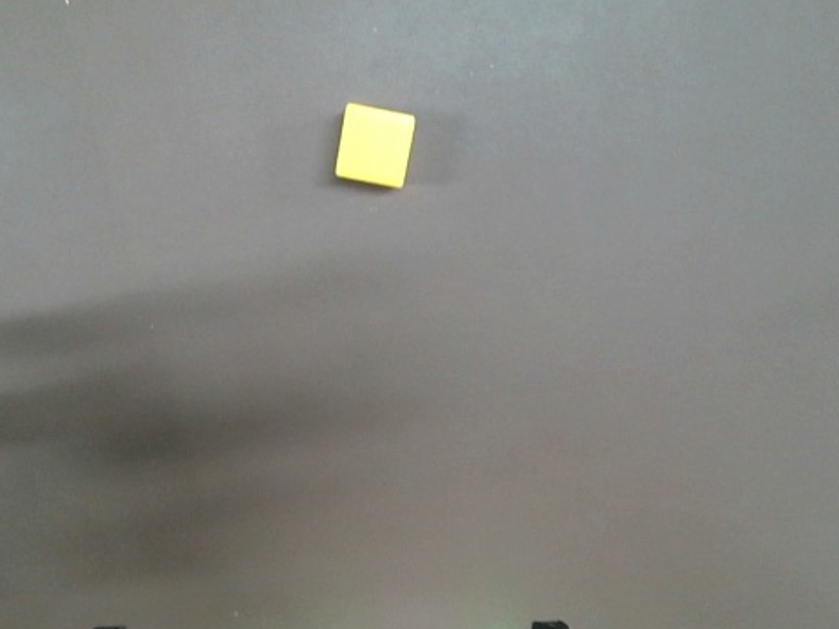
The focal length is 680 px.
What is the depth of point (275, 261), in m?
0.560
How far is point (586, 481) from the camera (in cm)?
62.9
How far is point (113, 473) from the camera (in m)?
0.627
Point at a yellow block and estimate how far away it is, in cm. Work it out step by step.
Pixel: (374, 154)
Edges: (368, 183), (381, 110)
Span in pixels = √((381 - 368)² + (183 - 110)²) = 74 px
Real span ≈ 5.1 cm
Depth = focal length · real span / span in pixels = 680 · 5.1 / 74 = 46.9 cm
